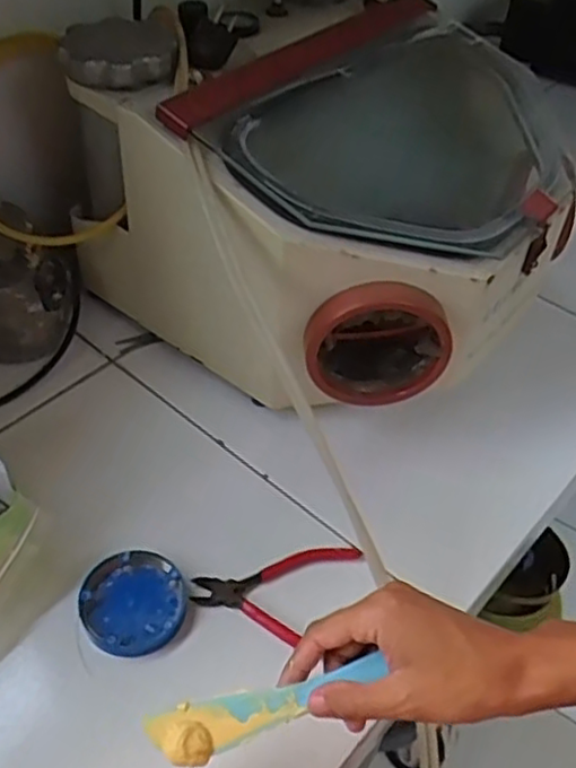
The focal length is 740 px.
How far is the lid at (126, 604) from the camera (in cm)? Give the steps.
Edges: (77, 603), (188, 603)
True size ≈ 8.3 cm
Size in pixels = 188 - 77 = 111 px
Distance from the camera = focal length * true size / size in pixels = 740 * 8.3 / 111 = 55.3 cm
